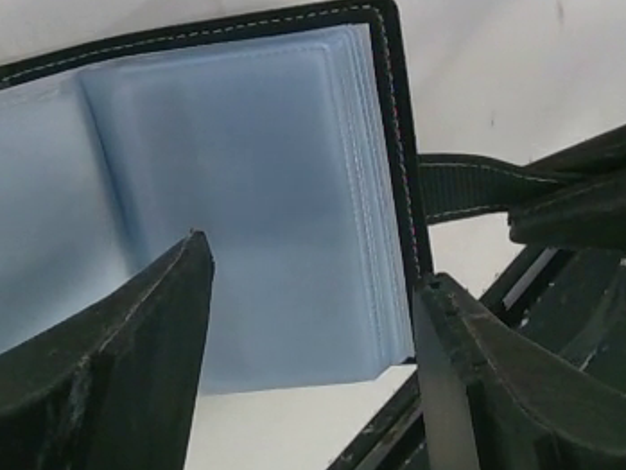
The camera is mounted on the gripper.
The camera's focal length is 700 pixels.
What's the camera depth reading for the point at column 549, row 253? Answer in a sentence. The point at column 549, row 253 lies at roughly 34.3 centimetres from the camera.
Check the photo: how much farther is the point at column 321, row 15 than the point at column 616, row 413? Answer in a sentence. The depth offset of the point at column 321, row 15 relative to the point at column 616, row 413 is 8.9 centimetres.
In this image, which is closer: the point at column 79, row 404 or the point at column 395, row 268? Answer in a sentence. When the point at column 79, row 404 and the point at column 395, row 268 are compared by distance to the camera, the closer is the point at column 79, row 404.
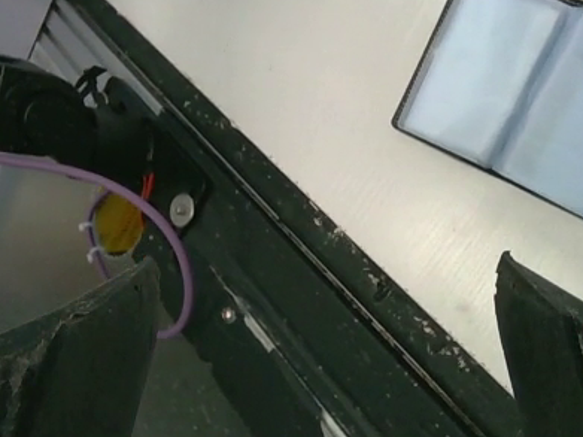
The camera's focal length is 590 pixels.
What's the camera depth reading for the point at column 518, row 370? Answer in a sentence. The point at column 518, row 370 lies at roughly 12.6 centimetres from the camera.
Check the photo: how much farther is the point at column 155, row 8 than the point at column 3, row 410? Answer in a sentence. The depth offset of the point at column 155, row 8 relative to the point at column 3, row 410 is 48.1 centimetres.
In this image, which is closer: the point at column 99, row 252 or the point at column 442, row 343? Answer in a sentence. When the point at column 99, row 252 and the point at column 442, row 343 are compared by distance to the camera, the closer is the point at column 442, row 343.
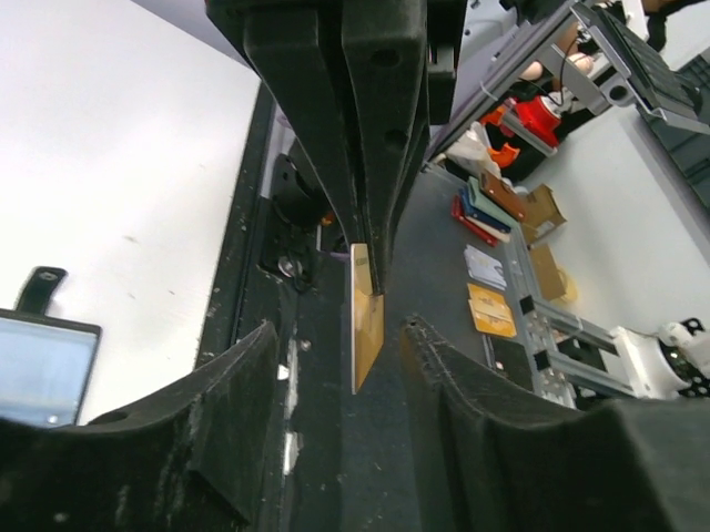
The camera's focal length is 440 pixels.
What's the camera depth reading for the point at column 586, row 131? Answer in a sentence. The point at column 586, row 131 lies at roughly 260.9 centimetres from the camera.
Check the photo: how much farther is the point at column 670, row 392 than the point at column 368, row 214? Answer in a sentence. The depth offset of the point at column 670, row 392 relative to the point at column 368, row 214 is 64.7 centimetres.
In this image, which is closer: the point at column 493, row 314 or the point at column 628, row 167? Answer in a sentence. When the point at column 493, row 314 and the point at column 628, row 167 are compared by distance to the camera, the closer is the point at column 493, row 314.
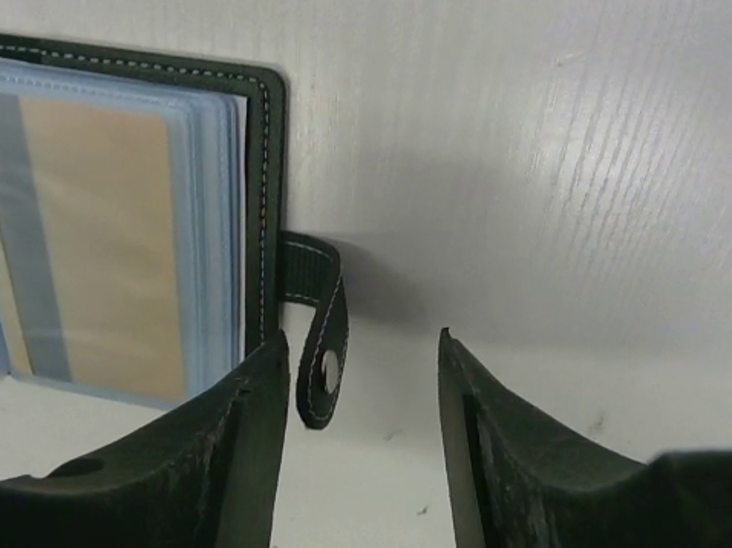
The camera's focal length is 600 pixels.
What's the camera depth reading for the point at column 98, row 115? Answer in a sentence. The point at column 98, row 115 lies at roughly 14.1 centimetres from the camera.
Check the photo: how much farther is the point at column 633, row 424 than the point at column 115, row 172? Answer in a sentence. The depth offset of the point at column 633, row 424 relative to the point at column 115, row 172 is 2.9 centimetres.
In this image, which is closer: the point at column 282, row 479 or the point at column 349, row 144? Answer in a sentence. When the point at column 282, row 479 and the point at column 349, row 144 are compared by distance to the camera, the closer is the point at column 349, row 144.
